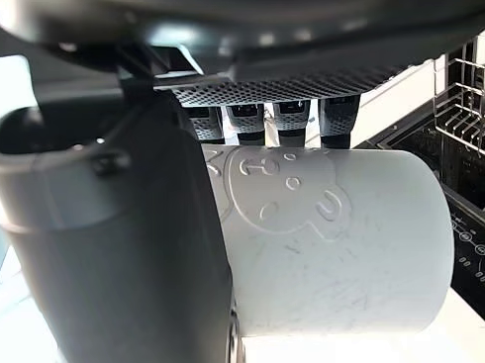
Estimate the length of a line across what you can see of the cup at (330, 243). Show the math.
True size ≈ 5.7 cm
Edges: (327, 149), (333, 333)
Size in the image = √((333 − 327)² + (333 − 149)²) = 184 px
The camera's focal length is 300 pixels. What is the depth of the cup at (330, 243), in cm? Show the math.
Distance = focal length × true size ÷ size in the image = 300 × 5.7 ÷ 184 = 9.3 cm
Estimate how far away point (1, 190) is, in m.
0.040
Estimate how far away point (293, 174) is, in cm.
9.2
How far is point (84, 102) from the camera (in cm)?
4.7
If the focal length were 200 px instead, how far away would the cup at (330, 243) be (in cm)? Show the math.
Distance = focal length × true size ÷ size in the image = 200 × 5.7 ÷ 184 = 6.2 cm
